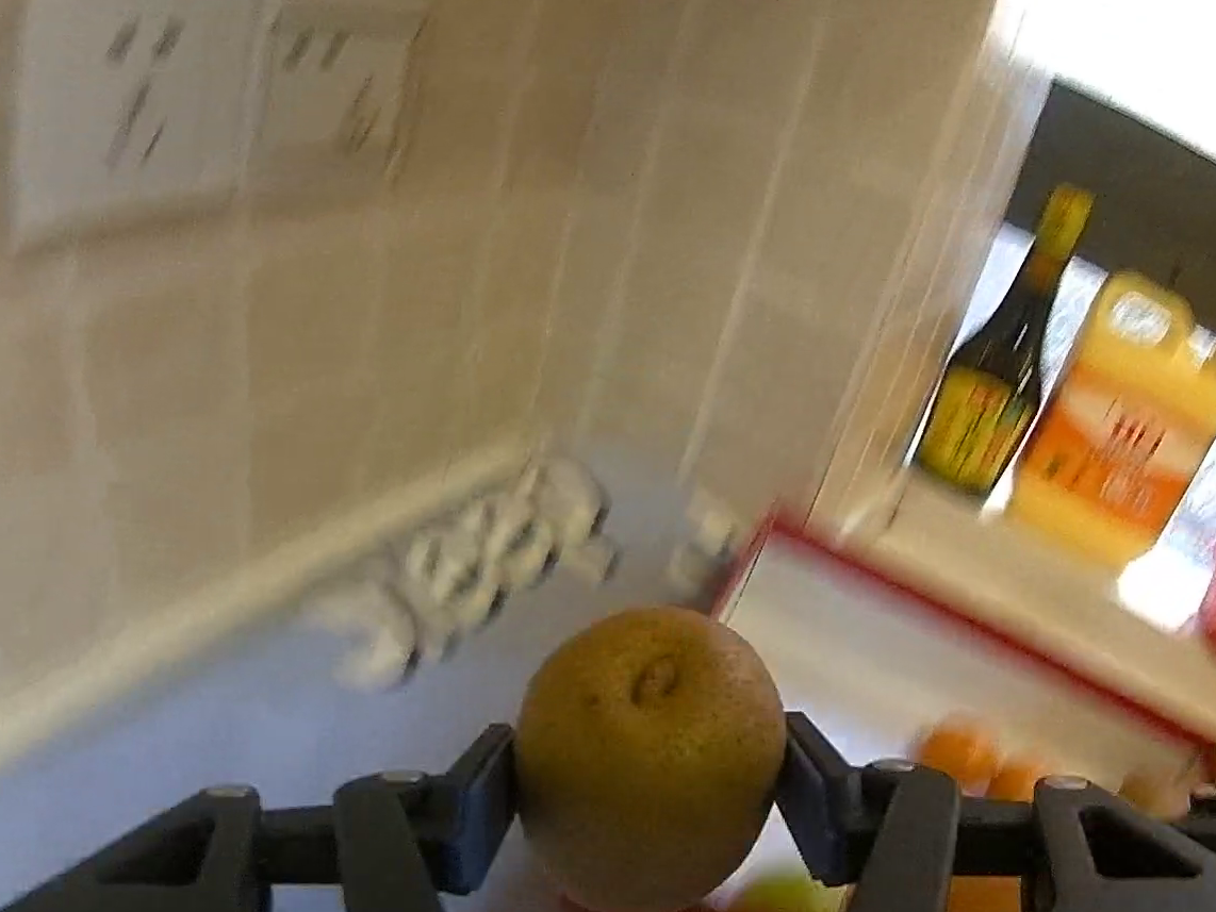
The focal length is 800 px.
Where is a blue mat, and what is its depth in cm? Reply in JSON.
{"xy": [142, 781], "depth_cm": 26.3}
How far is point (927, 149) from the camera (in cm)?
32.7
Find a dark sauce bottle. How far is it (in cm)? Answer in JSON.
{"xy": [1003, 366], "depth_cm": 57.7}
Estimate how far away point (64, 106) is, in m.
0.17
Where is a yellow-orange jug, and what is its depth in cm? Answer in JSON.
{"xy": [1120, 430], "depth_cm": 54.4}
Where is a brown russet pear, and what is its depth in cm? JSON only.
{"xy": [650, 760], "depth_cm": 11.8}
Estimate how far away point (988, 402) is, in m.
0.59
